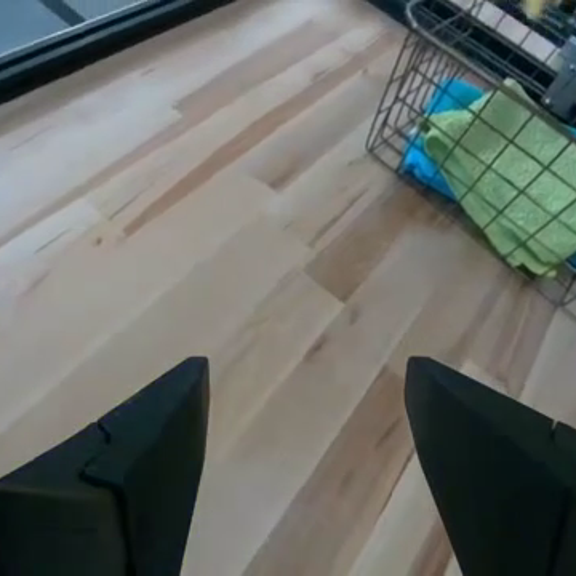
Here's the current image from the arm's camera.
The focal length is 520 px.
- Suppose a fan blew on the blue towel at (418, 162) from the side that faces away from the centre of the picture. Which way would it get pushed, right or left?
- Left
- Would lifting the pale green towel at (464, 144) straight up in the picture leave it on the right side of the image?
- Yes
